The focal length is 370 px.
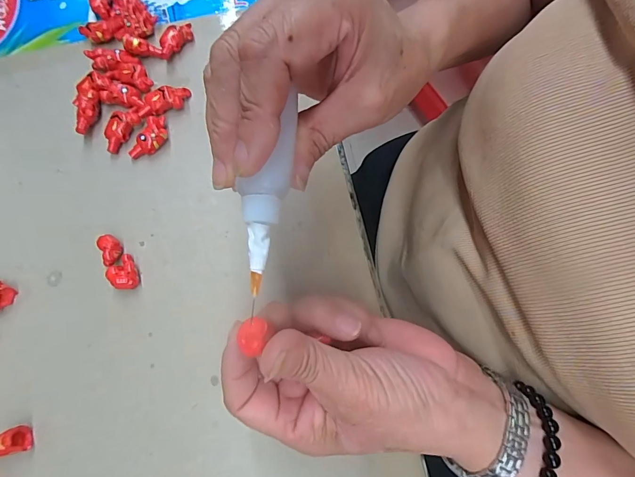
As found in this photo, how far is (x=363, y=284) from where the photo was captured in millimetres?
263

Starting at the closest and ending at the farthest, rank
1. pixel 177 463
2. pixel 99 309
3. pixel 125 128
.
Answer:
1. pixel 177 463
2. pixel 99 309
3. pixel 125 128

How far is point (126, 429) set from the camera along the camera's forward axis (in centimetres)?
23.2

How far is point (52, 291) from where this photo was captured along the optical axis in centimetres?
25.8

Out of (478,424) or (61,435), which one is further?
(61,435)

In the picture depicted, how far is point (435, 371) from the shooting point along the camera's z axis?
0.187 metres

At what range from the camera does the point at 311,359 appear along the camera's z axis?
6.72 inches

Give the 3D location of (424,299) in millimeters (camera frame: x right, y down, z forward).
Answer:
(85, 48, 295)

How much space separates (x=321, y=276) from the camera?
26.0 cm

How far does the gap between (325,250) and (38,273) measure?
0.202 m

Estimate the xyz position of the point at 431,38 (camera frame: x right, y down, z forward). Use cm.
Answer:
(6.1, -10.7, 20.0)

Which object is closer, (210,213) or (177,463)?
(177,463)

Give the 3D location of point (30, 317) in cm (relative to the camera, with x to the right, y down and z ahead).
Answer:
(-19.5, 5.4, 25.4)

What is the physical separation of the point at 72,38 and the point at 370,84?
30.6 cm

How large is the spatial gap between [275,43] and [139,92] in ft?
0.708

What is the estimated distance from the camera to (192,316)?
249mm

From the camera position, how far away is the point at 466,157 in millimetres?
249

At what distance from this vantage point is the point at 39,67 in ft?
1.048

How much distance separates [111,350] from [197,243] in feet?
0.290

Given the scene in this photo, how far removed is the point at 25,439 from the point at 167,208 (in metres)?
0.164

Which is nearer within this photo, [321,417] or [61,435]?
[321,417]

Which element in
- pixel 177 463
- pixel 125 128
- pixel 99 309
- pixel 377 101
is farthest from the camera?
pixel 125 128

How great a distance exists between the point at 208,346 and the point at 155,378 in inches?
1.50
